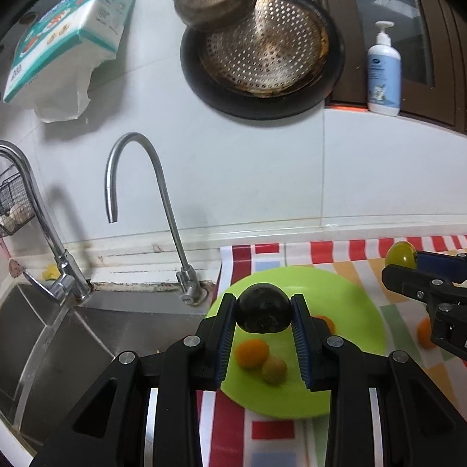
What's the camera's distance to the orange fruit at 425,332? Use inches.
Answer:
7.8
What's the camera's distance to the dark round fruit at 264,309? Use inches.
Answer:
4.1
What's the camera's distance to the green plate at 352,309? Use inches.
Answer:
10.4
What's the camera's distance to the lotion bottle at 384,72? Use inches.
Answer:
9.2
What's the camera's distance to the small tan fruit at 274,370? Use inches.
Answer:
7.6
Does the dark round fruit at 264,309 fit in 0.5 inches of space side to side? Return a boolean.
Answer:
false
